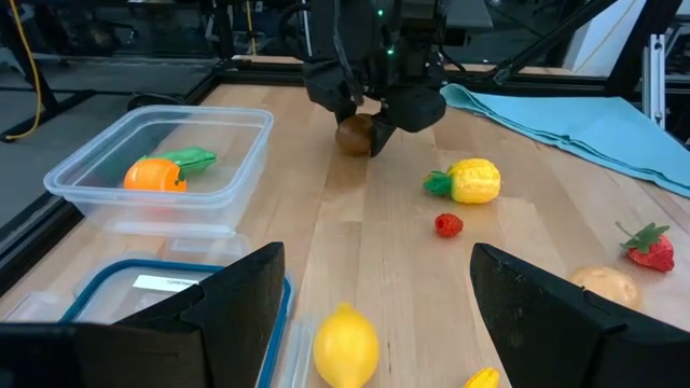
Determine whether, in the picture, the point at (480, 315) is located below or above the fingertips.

The point at (480, 315) appears below the fingertips in the picture.

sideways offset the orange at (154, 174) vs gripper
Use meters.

It comes to 0.197 meters left.

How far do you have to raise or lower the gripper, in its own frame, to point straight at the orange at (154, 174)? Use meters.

The up/down move of the end effector in its own frame that lines it up with the orange at (154, 174) is 0.038 meters down.

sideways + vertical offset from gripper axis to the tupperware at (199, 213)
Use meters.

Move the gripper 0.142 meters left and 0.063 meters down.

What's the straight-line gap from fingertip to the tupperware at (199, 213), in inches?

Something like 9.5 inches.

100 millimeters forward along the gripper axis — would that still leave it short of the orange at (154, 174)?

Yes.

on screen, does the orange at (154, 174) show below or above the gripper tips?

In the 2D image, the orange at (154, 174) is above the gripper tips.

